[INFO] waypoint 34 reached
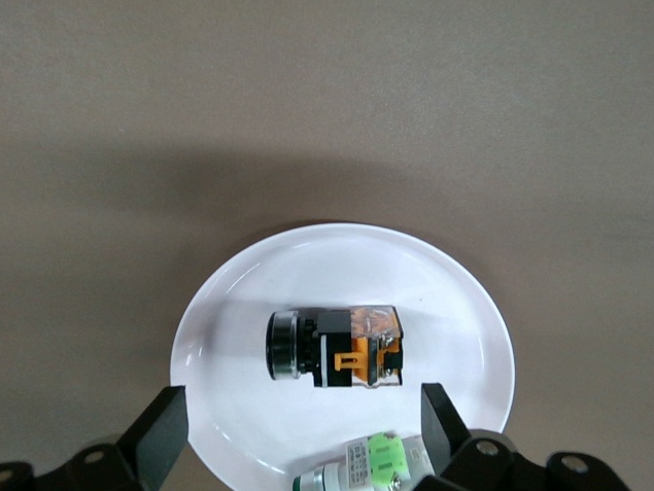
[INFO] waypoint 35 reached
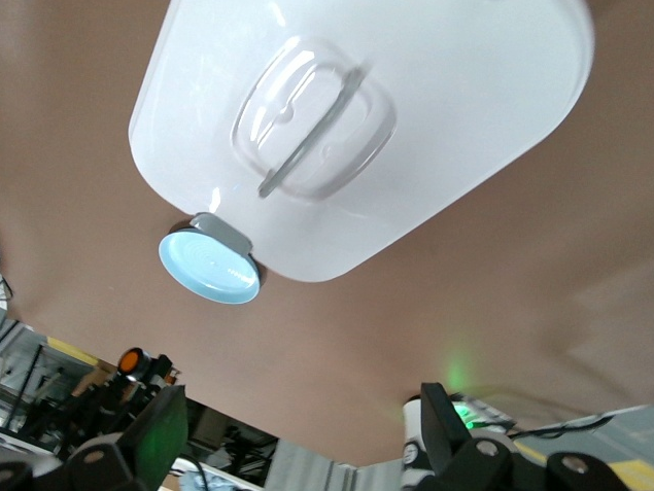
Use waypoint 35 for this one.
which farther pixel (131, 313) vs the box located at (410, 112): pixel (131, 313)
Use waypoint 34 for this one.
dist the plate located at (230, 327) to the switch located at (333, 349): 6.6 centimetres
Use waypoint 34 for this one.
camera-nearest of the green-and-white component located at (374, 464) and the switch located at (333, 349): the switch
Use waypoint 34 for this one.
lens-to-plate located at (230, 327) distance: 22.2 centimetres
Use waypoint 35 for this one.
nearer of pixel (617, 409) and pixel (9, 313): pixel (617, 409)
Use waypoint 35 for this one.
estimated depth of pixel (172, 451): 13.5 centimetres
